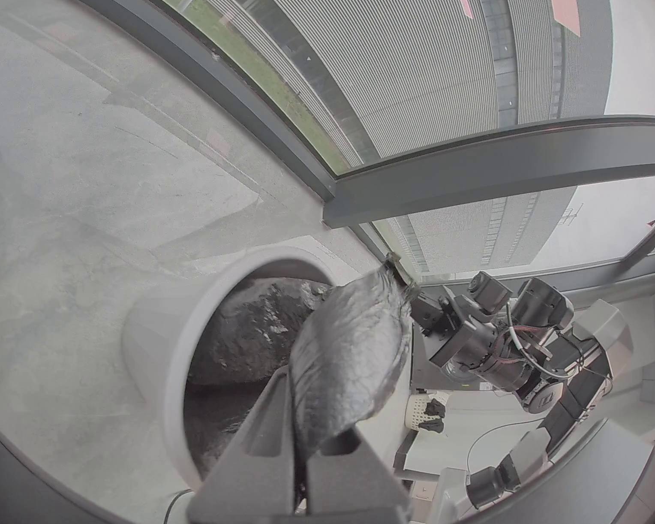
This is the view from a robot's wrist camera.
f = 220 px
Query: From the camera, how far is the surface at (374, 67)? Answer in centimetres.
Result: 37.6 cm
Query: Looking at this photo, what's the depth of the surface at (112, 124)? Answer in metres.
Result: 0.198 m
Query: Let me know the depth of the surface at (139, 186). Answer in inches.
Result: 9.7 in
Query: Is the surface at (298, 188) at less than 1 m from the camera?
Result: yep
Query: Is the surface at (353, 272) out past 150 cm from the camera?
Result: nope
